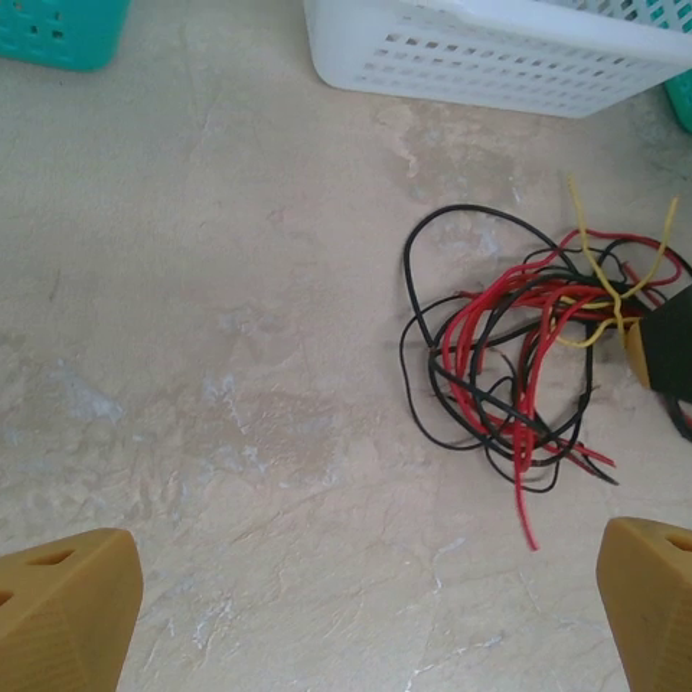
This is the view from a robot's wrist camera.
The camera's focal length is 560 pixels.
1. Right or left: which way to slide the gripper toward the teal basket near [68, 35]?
left
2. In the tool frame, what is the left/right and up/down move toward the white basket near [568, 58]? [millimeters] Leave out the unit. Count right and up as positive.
[102, 77]
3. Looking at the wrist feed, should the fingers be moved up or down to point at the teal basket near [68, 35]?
up
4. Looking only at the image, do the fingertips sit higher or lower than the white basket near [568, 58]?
lower
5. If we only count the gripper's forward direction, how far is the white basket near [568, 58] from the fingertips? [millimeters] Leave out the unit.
244
